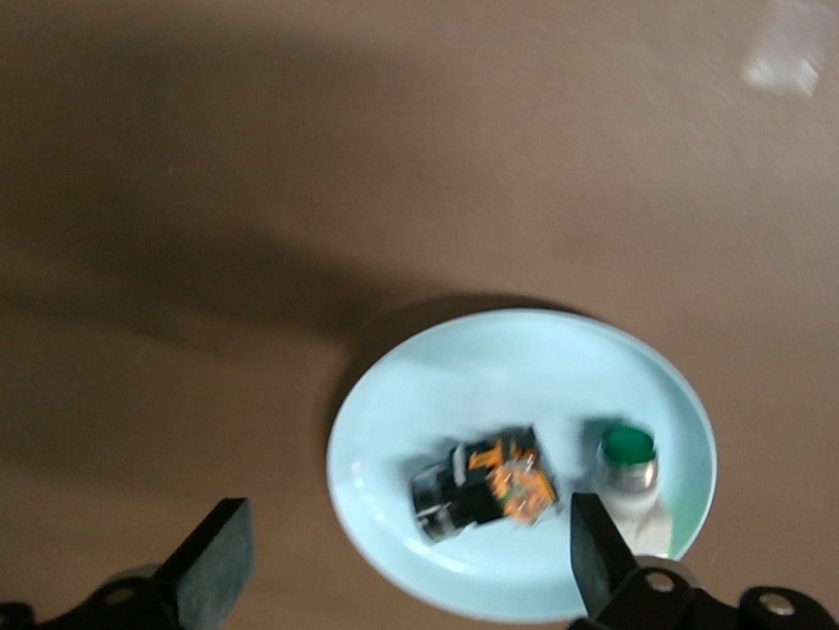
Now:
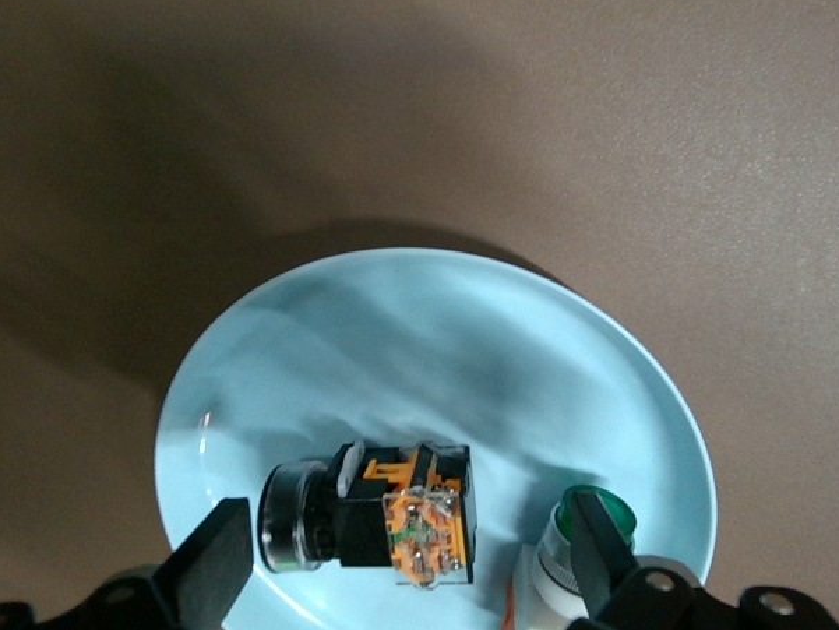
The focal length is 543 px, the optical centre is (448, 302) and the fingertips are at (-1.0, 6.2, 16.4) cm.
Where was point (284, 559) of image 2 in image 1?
[437, 533]
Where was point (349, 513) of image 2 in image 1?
[470, 491]
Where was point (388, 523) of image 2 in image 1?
[494, 493]
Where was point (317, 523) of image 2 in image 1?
[451, 505]
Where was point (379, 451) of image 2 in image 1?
[474, 447]
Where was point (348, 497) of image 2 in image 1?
[466, 484]
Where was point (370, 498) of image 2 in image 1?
[479, 481]
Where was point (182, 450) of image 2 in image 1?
[347, 486]
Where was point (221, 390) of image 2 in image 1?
[358, 440]
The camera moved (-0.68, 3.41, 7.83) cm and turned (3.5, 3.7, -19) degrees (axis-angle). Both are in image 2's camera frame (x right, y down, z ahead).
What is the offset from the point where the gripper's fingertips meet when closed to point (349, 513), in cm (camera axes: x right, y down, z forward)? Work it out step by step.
Match in image 1: (470, 491)
Lens distortion: small, but there's too little parallax to triangulate reliably
Depth by eye ≈ 16.3 cm
Right of the camera = (x - centre x) × depth / focal length = (349 - 448) × 16.3 / 543 = -3.0 cm
Down from the camera = (y - centre y) × depth / focal length = (513 - 302) × 16.3 / 543 = 6.3 cm
From the fingertips = (right, down, depth) - fingertips = (-3.0, 6.3, 16.3) - (-1.0, 6.2, 16.4) = (-2.0, 0.1, -0.1) cm
Between the fingers? yes
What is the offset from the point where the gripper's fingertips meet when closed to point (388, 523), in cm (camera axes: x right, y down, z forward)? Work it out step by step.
Match in image 1: (494, 493)
Lens distortion: small
Without the rotation = (494, 493) rotated by (-3.5, -3.7, 19) degrees = (388, 530)
Shift in y = 530 - 523 = 7 px, too small to triangulate
Depth by eye ≈ 16.2 cm
Right of the camera = (x - centre x) × depth / focal length = (388 - 448) × 16.2 / 543 = -1.8 cm
Down from the camera = (y - centre y) × depth / focal length = (523 - 302) × 16.2 / 543 = 6.6 cm
From the fingertips = (right, down, depth) - fingertips = (-1.8, 6.6, 16.2) - (-1.0, 6.2, 16.4) = (-0.8, 0.4, -0.2) cm
Between the fingers? yes
